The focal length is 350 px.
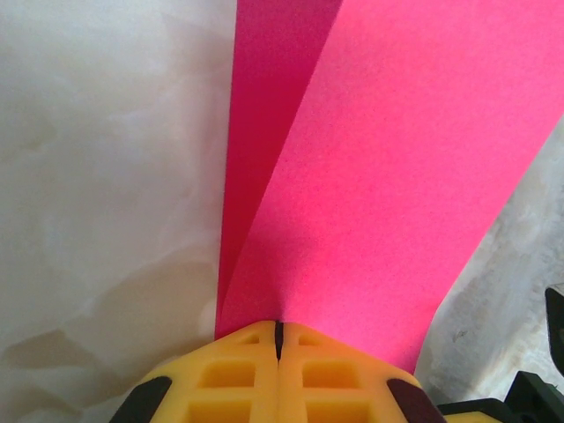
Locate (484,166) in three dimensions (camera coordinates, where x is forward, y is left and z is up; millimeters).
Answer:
(118, -71, 16)

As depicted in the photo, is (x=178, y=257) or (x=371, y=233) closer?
(x=178, y=257)

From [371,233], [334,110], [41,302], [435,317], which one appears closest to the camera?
[41,302]

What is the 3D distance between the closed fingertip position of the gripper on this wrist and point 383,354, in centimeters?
5.9

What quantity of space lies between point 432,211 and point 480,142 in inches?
1.07

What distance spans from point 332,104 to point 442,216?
0.206ft

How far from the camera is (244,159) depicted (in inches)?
2.94

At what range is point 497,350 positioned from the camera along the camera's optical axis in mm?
218

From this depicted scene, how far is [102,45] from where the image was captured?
5.5 centimetres

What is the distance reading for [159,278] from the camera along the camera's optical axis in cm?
7.2

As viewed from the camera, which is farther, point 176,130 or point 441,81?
point 441,81

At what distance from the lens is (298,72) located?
0.244 ft

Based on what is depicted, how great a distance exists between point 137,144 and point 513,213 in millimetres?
184

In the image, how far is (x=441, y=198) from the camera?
114mm

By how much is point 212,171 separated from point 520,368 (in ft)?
0.992

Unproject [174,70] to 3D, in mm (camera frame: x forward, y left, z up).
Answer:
(63, 19, 26)

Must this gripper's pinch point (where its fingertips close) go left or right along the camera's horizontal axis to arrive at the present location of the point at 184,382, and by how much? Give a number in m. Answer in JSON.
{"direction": "left", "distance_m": 0.018}

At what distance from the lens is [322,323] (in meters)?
0.105

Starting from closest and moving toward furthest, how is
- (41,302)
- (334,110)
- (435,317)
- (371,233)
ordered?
(41,302)
(334,110)
(371,233)
(435,317)

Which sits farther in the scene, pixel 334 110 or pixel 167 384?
pixel 334 110

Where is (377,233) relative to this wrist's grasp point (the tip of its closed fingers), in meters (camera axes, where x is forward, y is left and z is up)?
(0.010, -0.030, 0.029)

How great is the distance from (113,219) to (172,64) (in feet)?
0.099

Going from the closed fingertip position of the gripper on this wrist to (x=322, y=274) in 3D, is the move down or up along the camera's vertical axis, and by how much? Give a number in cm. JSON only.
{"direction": "up", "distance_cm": 1.8}

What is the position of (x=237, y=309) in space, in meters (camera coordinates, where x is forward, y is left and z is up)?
(0.085, 0.009, -0.023)

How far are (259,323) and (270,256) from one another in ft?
0.060

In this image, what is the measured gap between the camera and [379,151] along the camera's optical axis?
0.306ft

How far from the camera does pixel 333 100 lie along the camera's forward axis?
0.266 feet
